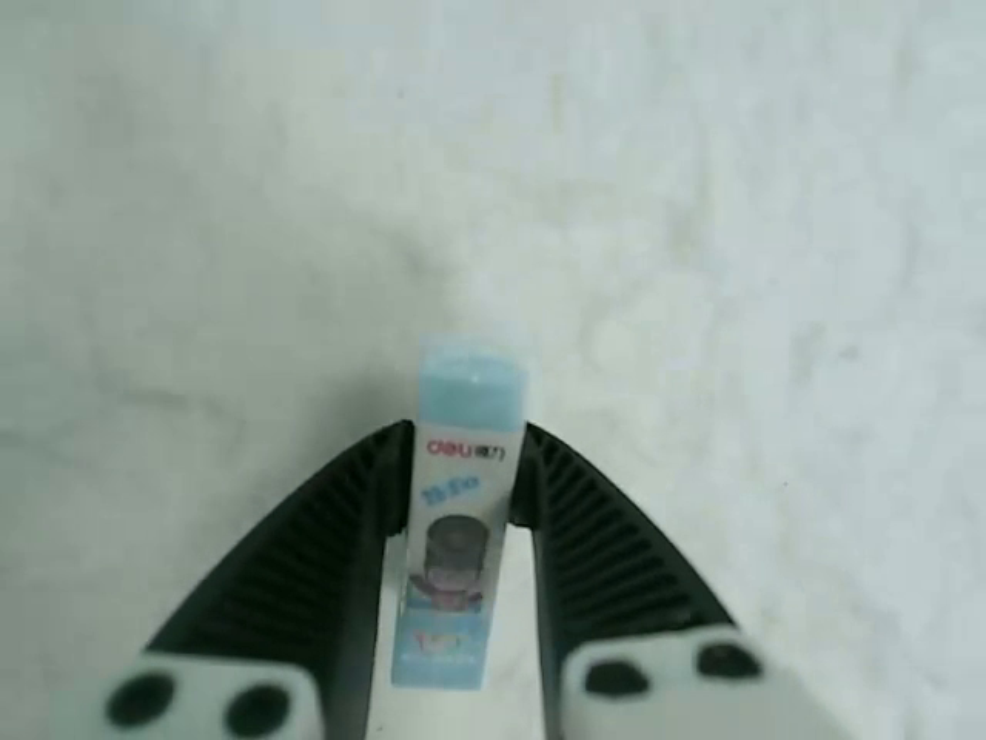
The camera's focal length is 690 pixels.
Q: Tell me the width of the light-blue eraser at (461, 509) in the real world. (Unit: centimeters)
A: ~1.7 cm.
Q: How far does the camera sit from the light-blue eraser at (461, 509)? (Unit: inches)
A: ~4.9 in.
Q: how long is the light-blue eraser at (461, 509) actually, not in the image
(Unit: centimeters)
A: ~6.4 cm.
